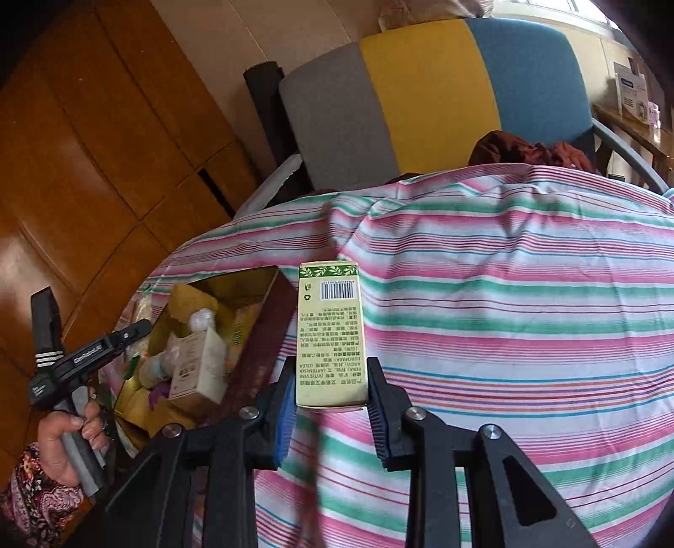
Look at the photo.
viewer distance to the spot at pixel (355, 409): 4 inches
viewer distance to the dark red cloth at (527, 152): 14 inches
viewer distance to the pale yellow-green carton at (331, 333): 4 inches
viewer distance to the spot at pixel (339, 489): 6 inches
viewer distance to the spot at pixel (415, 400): 8 inches
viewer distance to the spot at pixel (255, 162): 52 inches
